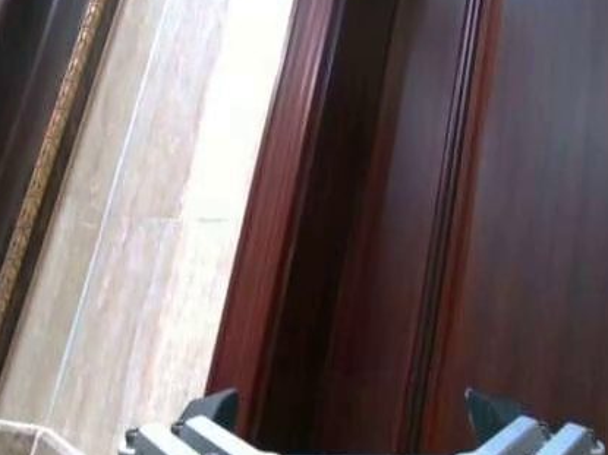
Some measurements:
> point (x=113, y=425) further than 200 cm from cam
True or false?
false
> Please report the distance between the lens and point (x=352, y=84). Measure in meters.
0.613 m
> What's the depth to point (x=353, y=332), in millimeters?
563 mm
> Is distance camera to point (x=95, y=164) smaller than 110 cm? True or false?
true
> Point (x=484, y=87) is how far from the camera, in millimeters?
558 mm
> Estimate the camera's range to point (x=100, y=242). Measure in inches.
32.3 in
